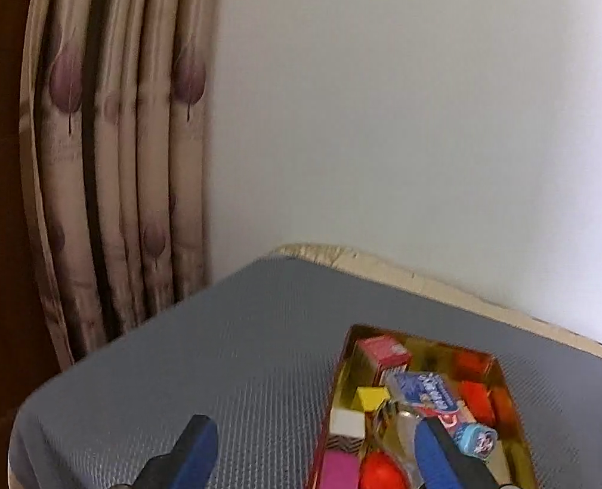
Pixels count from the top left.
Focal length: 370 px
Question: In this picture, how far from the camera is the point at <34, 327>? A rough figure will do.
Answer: around 65 cm

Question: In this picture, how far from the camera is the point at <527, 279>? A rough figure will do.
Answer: around 61 cm

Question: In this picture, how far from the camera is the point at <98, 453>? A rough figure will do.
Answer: around 26 cm

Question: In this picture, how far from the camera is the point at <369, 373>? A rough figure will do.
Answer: around 37 cm

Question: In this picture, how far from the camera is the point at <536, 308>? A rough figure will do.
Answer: around 61 cm

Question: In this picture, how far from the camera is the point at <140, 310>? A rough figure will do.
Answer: around 83 cm

